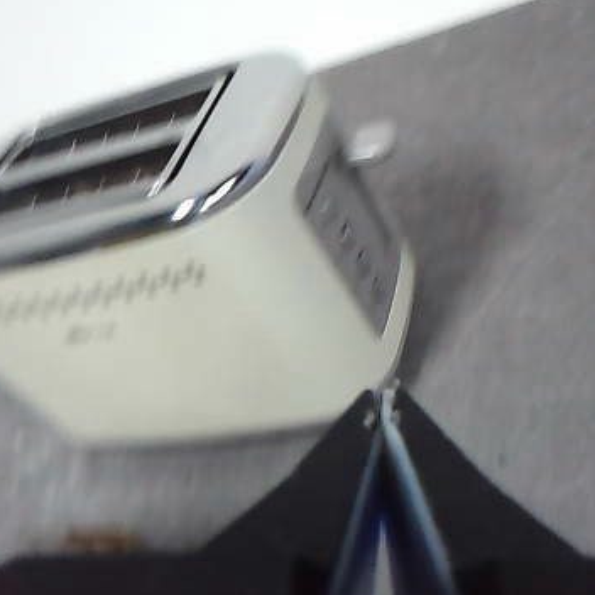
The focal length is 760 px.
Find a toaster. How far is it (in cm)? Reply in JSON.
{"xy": [173, 262], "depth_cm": 34.9}
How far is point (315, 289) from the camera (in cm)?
38.1
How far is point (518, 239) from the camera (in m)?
0.508
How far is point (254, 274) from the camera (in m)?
0.358
